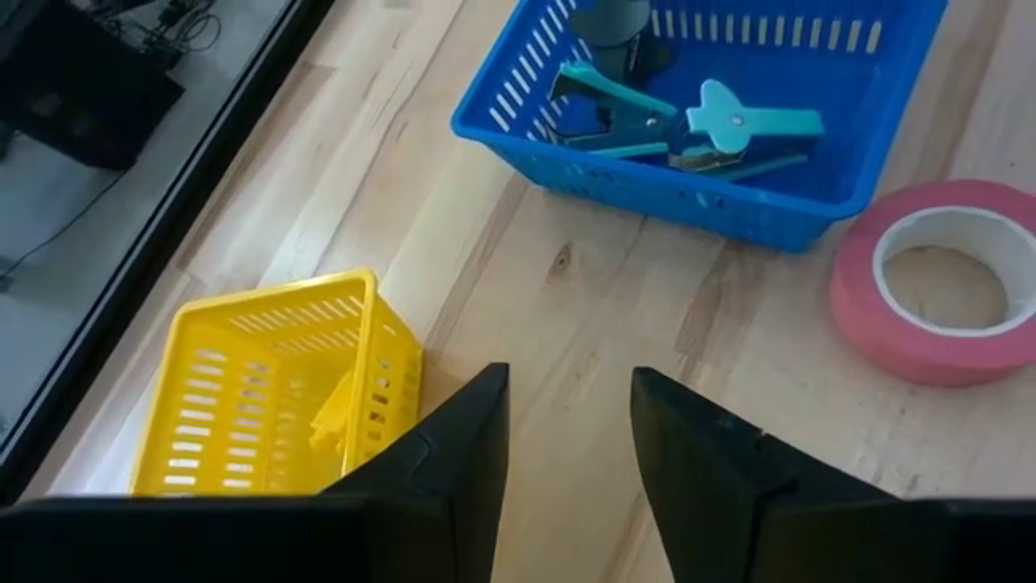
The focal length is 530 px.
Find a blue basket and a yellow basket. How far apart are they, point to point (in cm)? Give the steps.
Blue basket: pixel (696, 191), depth ≈ 17.2 cm
Yellow basket: pixel (261, 397), depth ≈ 26.6 cm
Gap across the image ≈ 20.9 cm
Depth gap = 26.6 - 17.2 = 9.4 cm
Total distance = √(gap across the image² + depth gap²) = √(20.9² + 9.4²) = 22.9 cm
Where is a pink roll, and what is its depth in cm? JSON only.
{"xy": [939, 276], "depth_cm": 18.1}
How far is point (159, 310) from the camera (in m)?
0.347
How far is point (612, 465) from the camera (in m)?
0.202
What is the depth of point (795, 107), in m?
0.221
